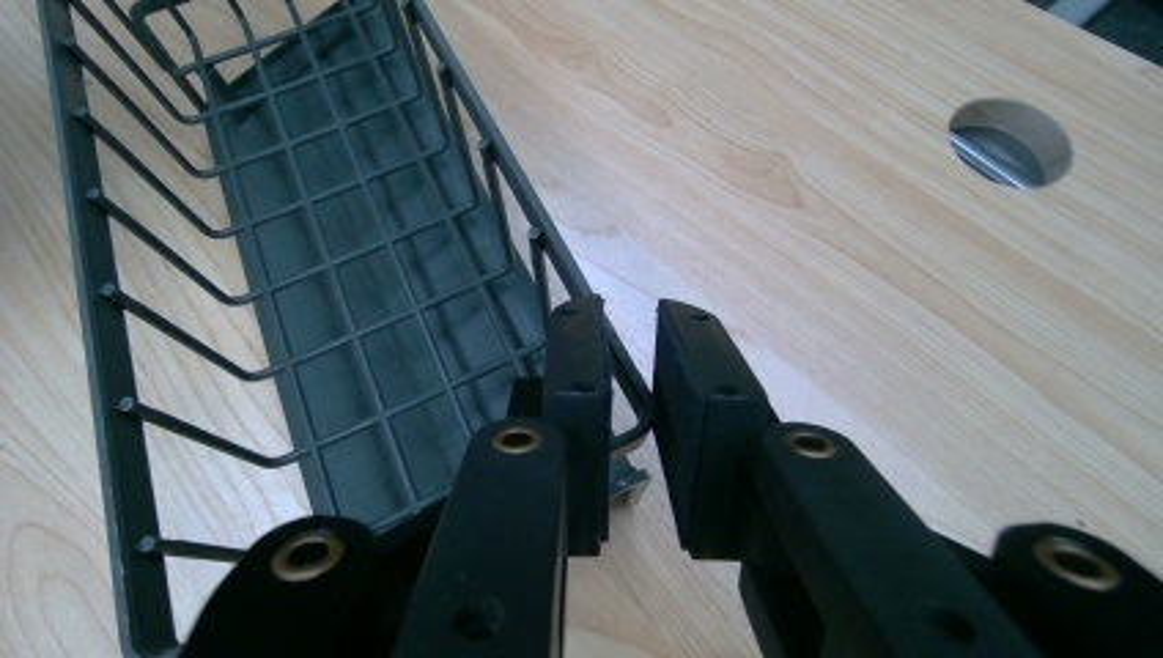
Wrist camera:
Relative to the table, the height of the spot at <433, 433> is 20mm.
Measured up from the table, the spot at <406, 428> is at 20mm.
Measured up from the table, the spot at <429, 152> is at 27mm.
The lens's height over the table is 203mm.
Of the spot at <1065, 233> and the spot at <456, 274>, the spot at <456, 274> is higher.
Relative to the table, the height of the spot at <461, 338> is 21mm.
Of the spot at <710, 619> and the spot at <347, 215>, the spot at <347, 215> is higher.
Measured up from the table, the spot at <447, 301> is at 21mm.
